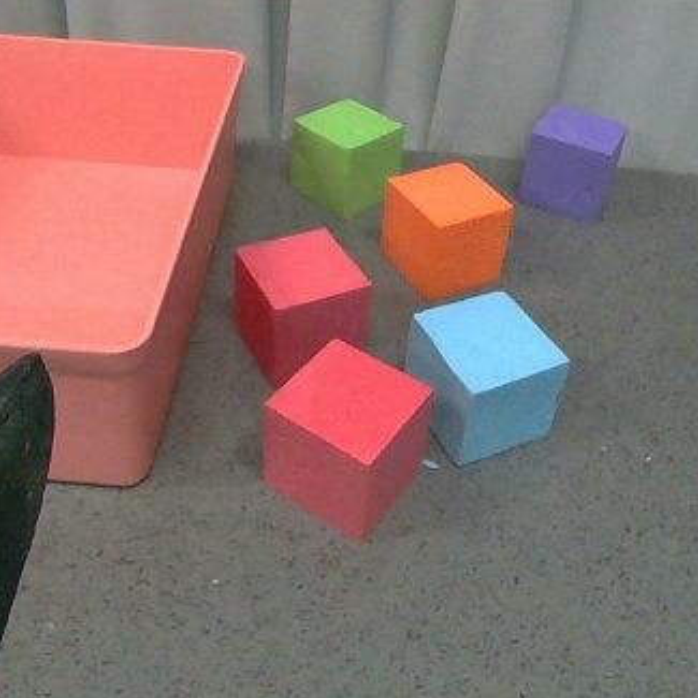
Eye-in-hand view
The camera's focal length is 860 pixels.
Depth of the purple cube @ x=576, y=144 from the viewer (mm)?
The purple cube @ x=576, y=144 sits about 634mm away.
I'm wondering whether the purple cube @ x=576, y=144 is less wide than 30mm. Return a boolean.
false
